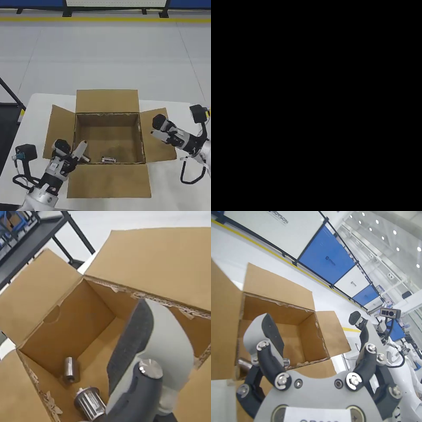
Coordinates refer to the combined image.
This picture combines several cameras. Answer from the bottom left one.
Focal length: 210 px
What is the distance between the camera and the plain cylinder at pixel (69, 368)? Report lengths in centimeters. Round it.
51cm.

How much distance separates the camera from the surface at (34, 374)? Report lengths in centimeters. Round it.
40cm.

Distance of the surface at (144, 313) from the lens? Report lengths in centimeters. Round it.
10cm.

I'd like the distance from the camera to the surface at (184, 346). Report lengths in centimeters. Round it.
9cm.

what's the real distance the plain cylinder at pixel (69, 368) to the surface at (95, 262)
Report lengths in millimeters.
254mm.

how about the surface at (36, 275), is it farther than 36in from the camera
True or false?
False.

